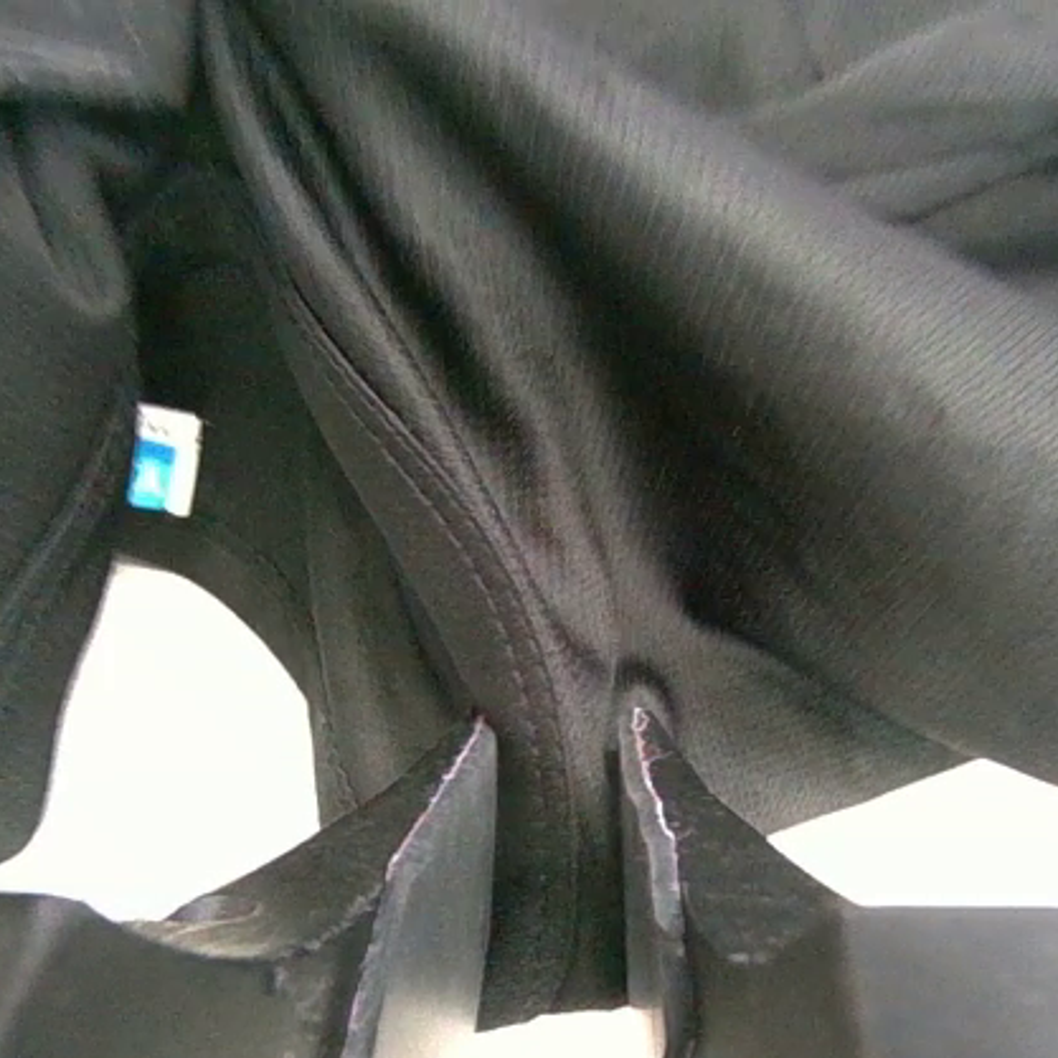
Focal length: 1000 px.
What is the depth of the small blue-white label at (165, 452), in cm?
17.3
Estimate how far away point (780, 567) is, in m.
0.155
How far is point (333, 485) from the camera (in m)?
0.159
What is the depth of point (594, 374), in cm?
14.6
